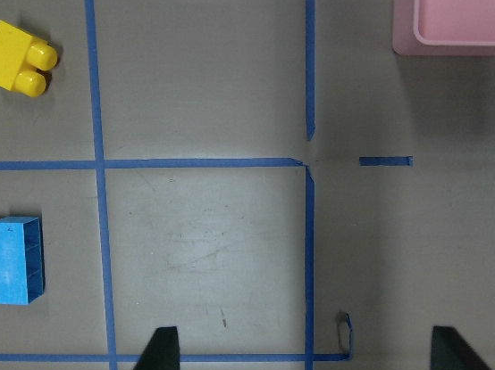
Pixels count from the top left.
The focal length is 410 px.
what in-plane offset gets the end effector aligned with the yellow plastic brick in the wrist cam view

To face the yellow plastic brick head-on, the hand should translate 281 millimetres to the left and 162 millimetres up.

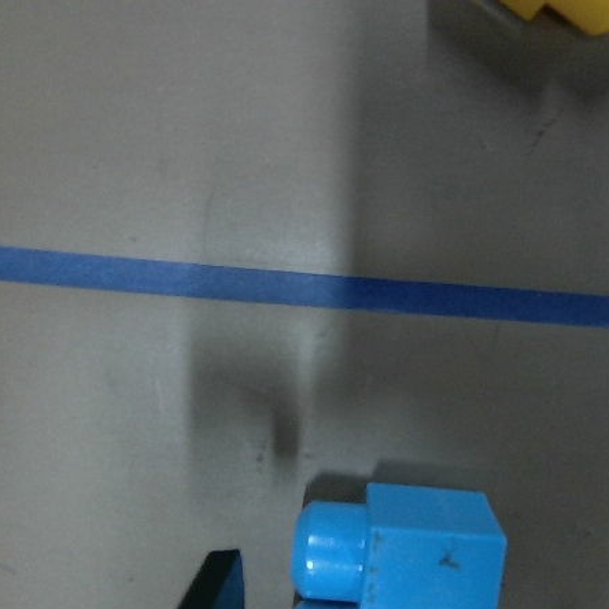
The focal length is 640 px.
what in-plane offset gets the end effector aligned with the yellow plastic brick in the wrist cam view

To face the yellow plastic brick head-on, the hand should translate 42 millimetres to the right and 136 millimetres up.

